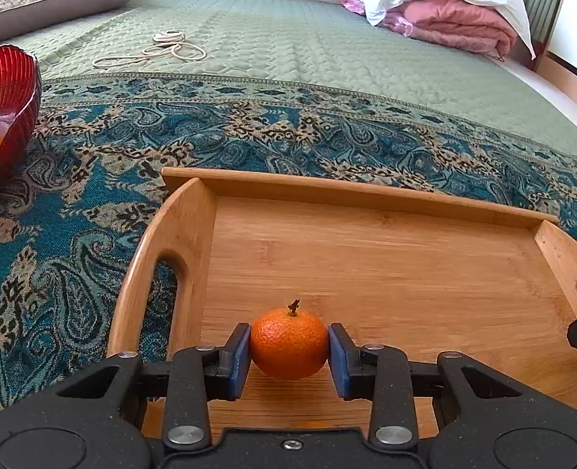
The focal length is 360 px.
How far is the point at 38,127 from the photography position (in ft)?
1.058

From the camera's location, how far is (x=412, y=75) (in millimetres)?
638

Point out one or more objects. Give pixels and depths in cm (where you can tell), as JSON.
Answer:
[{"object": "red glass bowl", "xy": [4, 80]}, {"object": "patterned pillow", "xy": [47, 4], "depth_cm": 70.8}, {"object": "blue paisley cloth", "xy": [56, 232], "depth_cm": 21.6}, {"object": "coiled cord", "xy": [161, 49]}, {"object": "wooden tray", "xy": [341, 194], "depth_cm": 26.5}, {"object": "small orange mandarin", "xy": [289, 344], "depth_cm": 13.2}]

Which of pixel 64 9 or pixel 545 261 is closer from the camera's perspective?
pixel 545 261

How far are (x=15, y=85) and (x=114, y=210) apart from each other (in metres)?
0.208

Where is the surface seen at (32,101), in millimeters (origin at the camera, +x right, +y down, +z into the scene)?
(-225, -119, 235)

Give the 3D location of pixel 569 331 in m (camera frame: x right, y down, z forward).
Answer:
(0.188, 0.063, 0.175)

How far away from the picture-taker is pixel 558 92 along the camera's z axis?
1.025 meters

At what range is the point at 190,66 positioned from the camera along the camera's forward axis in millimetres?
468

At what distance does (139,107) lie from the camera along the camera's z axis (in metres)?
0.365

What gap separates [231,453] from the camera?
55mm

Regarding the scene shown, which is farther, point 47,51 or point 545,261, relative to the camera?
point 47,51

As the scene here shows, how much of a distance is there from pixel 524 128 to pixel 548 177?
0.632ft

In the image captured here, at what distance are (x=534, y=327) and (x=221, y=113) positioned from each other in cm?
36.1

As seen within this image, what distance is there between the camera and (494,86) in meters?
0.744

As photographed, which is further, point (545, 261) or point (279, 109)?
point (279, 109)

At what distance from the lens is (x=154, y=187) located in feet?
0.871
